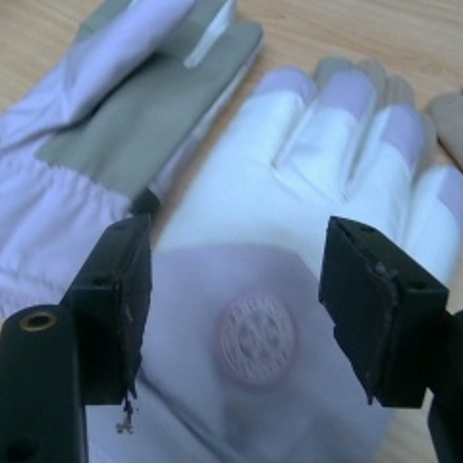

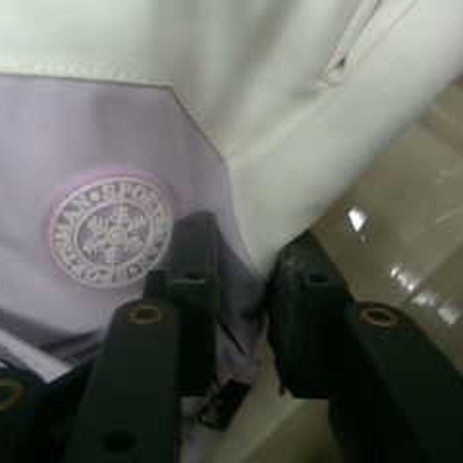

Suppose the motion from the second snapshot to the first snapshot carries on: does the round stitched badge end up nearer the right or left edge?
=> Right
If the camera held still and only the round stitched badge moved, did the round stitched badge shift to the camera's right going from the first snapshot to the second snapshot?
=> No
